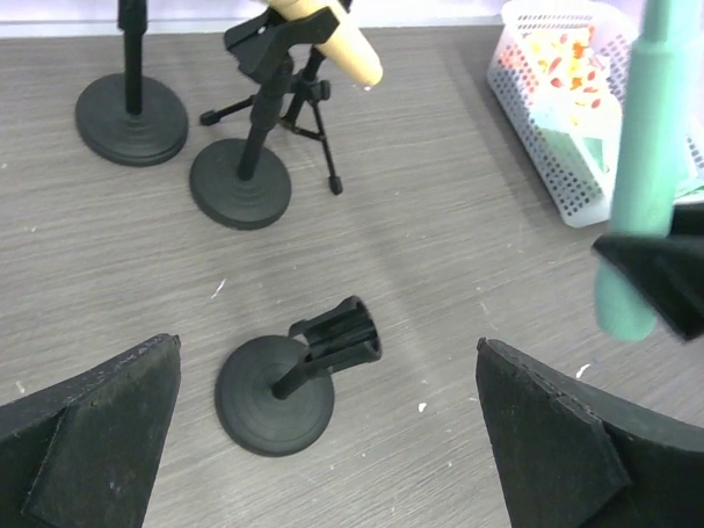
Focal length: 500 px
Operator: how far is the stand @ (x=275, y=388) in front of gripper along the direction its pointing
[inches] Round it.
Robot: 5
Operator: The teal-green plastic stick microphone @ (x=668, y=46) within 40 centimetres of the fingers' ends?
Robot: Yes.
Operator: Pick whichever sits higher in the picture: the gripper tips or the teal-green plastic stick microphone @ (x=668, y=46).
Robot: The teal-green plastic stick microphone @ (x=668, y=46).
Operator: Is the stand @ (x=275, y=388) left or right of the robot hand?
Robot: left
